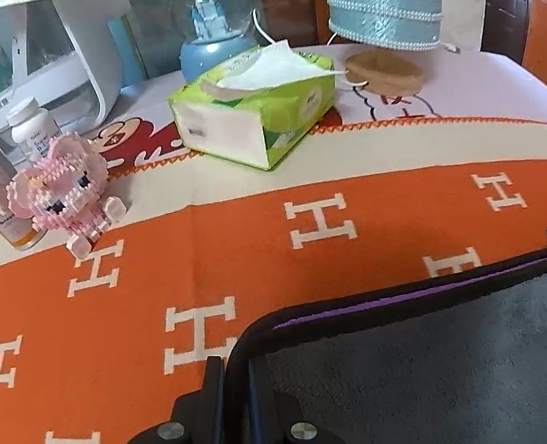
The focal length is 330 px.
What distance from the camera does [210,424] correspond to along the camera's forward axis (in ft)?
0.245

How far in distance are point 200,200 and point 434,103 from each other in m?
0.297

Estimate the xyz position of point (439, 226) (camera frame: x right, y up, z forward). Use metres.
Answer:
(0.124, 0.001, 0.227)

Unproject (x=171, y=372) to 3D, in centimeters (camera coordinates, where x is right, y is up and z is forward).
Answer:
(-5.9, -8.7, 17.1)

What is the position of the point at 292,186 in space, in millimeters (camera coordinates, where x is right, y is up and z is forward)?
(15, 29, 264)

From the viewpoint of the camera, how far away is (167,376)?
0.170 m

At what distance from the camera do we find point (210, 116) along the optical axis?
0.259 m

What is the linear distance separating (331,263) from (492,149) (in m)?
0.235

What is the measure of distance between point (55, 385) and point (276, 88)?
273mm

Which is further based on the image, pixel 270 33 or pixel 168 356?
pixel 270 33

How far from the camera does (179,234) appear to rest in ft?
0.793

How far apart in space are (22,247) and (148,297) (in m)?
0.165

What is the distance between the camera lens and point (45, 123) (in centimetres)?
28.3

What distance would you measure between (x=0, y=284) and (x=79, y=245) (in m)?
0.107

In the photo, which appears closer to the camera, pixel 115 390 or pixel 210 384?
pixel 210 384

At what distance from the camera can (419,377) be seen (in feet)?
0.475

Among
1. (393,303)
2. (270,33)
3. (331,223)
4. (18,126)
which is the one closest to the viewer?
(393,303)

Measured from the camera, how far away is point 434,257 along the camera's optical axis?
20.9cm

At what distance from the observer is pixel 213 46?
0.347 meters

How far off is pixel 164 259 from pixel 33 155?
21.7 cm

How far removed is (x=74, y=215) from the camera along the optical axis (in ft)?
0.737

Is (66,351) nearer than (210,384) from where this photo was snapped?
No

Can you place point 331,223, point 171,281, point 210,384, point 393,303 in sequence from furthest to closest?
point 331,223
point 171,281
point 393,303
point 210,384
